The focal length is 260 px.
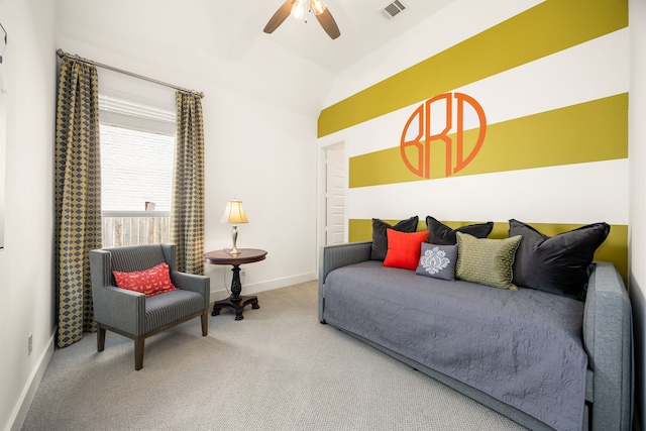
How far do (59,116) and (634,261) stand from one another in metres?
4.31

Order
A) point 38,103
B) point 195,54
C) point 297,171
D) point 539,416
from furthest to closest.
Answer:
point 297,171, point 195,54, point 38,103, point 539,416

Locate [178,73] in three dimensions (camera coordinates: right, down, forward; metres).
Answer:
(-1.68, -1.66, 3.03)

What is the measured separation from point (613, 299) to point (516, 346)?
0.49m

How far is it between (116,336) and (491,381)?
2.97 meters

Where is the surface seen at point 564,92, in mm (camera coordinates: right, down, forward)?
(1896, -966, 2043)

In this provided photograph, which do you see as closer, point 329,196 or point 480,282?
point 480,282

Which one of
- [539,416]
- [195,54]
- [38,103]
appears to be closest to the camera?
[539,416]

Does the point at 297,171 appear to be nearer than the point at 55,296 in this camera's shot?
No

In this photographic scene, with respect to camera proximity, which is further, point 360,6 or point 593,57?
point 360,6

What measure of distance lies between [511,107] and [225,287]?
3.67 meters

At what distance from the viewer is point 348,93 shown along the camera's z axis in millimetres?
3834

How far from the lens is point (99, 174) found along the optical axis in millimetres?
2465

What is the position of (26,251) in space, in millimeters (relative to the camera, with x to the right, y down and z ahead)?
(-1810, 222, 1592)

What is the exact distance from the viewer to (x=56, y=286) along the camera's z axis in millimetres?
2297

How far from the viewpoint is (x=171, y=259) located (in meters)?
2.53

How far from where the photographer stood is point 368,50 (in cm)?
342

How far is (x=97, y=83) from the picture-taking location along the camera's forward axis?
97.9 inches

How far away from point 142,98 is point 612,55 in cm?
413

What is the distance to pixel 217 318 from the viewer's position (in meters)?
2.78

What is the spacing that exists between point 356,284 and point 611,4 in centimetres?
278

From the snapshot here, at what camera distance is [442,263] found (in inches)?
84.4

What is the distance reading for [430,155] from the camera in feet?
9.41
